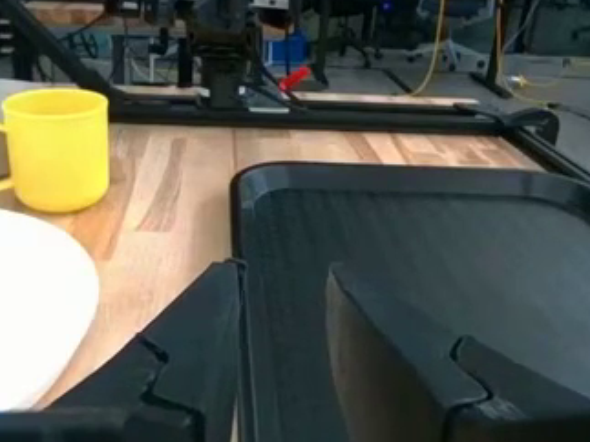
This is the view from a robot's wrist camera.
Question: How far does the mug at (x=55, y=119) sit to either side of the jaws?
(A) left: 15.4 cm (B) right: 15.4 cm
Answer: (A) left: 15.4 cm

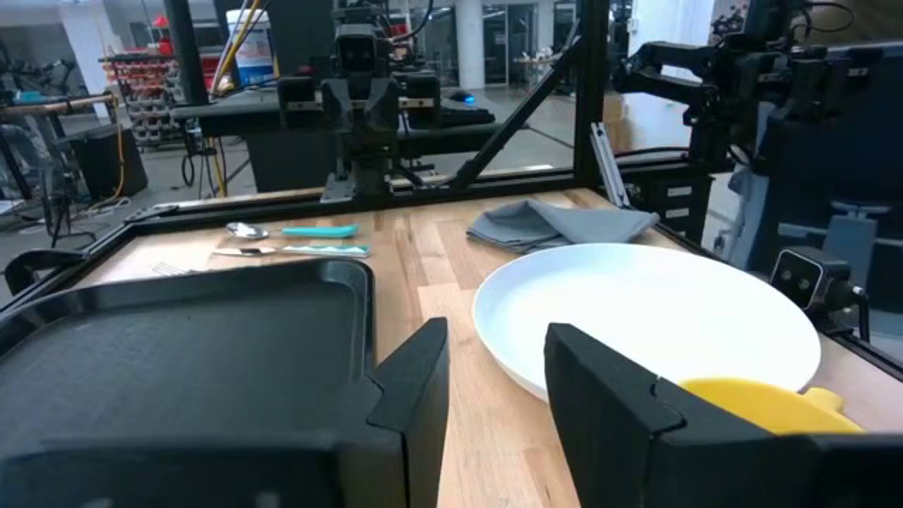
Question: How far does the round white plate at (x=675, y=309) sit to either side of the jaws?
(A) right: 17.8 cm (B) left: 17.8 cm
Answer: (A) right: 17.8 cm

